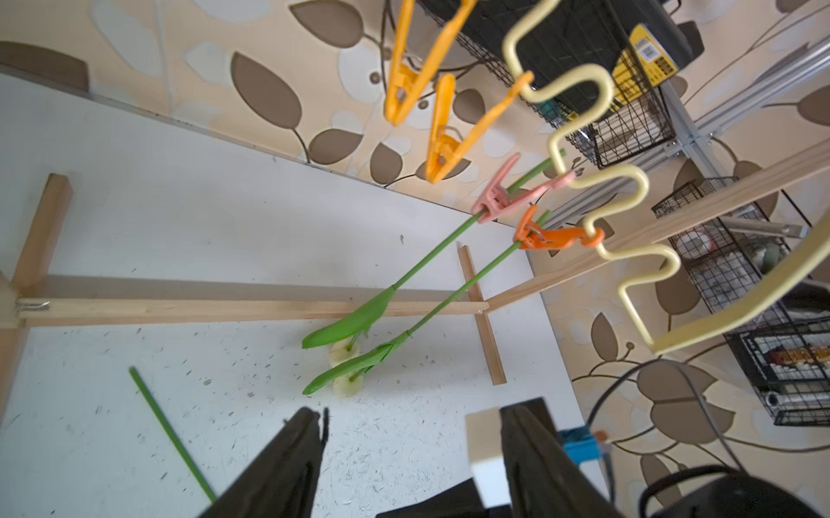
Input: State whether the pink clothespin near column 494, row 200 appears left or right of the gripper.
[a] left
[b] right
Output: b
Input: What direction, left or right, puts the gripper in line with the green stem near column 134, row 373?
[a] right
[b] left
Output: b
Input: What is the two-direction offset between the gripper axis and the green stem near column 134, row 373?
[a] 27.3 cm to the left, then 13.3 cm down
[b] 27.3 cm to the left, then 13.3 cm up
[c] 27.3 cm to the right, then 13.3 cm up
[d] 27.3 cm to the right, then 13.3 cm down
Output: a
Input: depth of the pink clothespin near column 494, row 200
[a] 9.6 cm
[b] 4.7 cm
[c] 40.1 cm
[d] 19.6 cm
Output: d
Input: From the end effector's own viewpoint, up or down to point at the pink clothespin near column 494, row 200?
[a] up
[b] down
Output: a
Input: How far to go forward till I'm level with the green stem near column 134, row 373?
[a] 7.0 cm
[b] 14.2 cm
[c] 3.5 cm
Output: b
